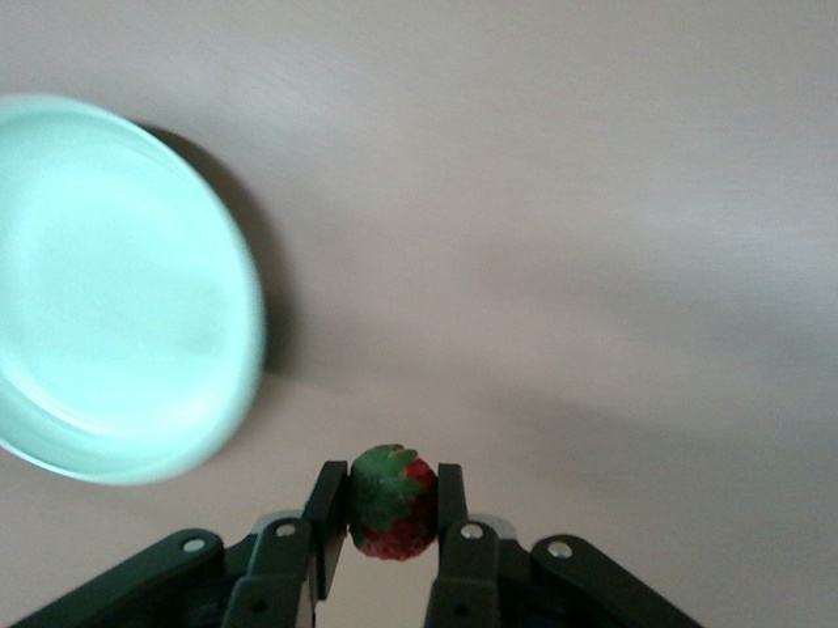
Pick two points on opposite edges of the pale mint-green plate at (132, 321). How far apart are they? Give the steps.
True size ≈ 18.6 cm
Opposite edges: (132, 124), (132, 483)
Size in the image = 483 - 124 = 359 px
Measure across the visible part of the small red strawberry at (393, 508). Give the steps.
True size ≈ 3.2 cm
Opposite edges: (393, 445), (393, 559)
Size in the image = 559 - 445 = 114 px
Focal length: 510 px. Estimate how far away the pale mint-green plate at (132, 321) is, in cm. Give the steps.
Depth = focal length × true size / size in the image = 510 × 18.6 / 359 = 26.4 cm
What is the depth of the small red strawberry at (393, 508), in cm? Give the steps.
Depth = focal length × true size / size in the image = 510 × 3.2 / 114 = 14.3 cm
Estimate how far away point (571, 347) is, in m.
0.258
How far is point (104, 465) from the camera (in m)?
0.283
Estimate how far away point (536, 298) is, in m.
0.254
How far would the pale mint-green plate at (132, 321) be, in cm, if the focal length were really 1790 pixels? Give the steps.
Depth = focal length × true size / size in the image = 1790 × 18.6 / 359 = 92.7 cm
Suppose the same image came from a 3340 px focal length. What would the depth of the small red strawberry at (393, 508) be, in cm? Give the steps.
Depth = focal length × true size / size in the image = 3340 × 3.2 / 114 = 93.8 cm
